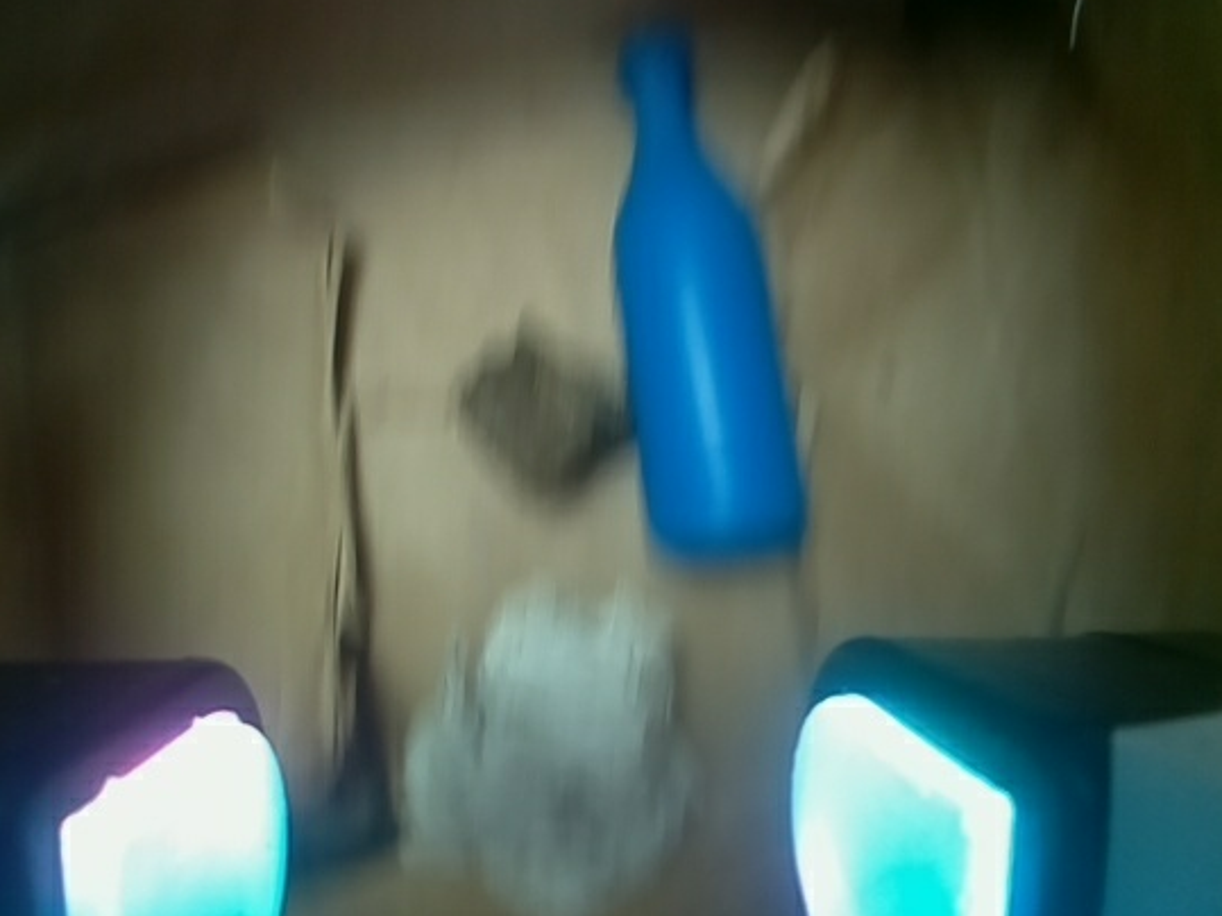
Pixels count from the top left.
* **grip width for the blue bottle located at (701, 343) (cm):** 3.0
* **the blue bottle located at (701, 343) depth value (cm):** 14.9
